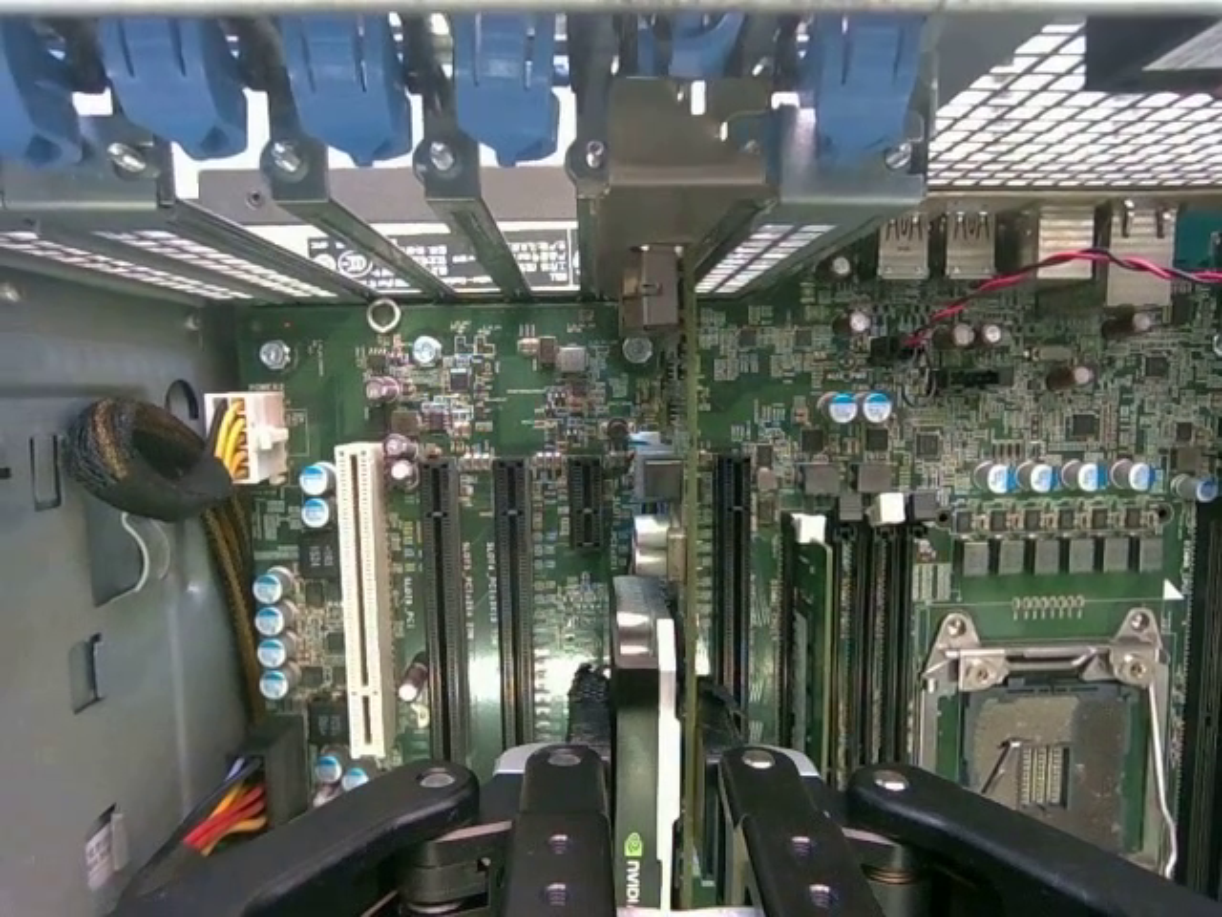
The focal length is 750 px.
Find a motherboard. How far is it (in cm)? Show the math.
Pixel: (940, 581)
Edges: (252, 505), (1193, 579)
Size in the image = √((1193 − 252)² + (579 − 505)²) = 944 px
Real size ≈ 27.6 cm
Depth = focal length × real size ÷ size in the image = 750 × 27.6 ÷ 944 = 21.9 cm
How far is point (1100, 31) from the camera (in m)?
0.080
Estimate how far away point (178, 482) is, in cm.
15.9
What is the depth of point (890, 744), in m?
0.221
